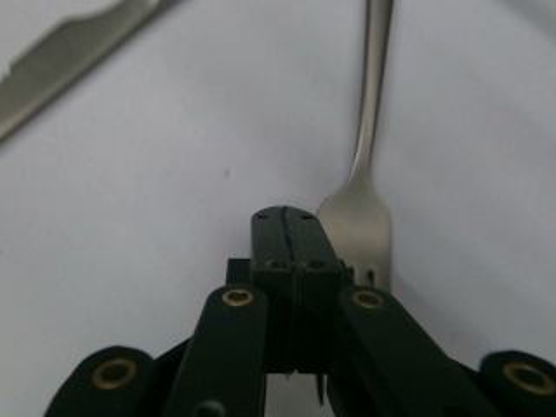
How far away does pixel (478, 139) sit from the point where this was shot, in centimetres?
12.4
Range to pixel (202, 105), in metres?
0.124
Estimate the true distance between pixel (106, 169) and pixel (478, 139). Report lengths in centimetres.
11.9
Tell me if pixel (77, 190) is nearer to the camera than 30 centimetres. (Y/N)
Y
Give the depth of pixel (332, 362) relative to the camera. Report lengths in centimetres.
7.2
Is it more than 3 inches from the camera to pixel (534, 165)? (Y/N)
Y
